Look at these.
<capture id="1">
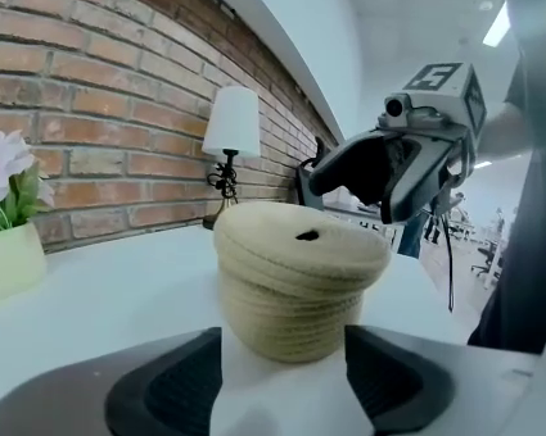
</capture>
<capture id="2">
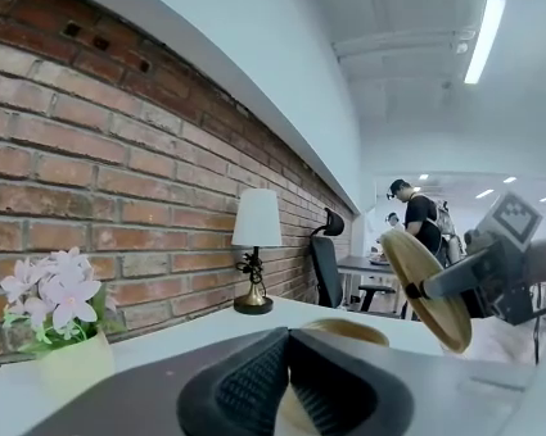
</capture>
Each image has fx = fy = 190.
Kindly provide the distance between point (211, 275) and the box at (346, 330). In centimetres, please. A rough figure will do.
The distance is about 42 centimetres.

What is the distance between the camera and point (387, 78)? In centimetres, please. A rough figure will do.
Roughly 209 centimetres.

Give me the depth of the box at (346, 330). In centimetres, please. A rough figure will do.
31 centimetres or so.

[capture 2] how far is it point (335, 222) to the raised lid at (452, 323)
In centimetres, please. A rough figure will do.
About 106 centimetres.

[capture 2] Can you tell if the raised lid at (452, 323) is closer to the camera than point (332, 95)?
Yes

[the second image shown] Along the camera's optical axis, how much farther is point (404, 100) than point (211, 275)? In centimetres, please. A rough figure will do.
Point (404, 100) is farther by 185 centimetres.

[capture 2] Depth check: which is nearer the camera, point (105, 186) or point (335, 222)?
That would be point (105, 186).

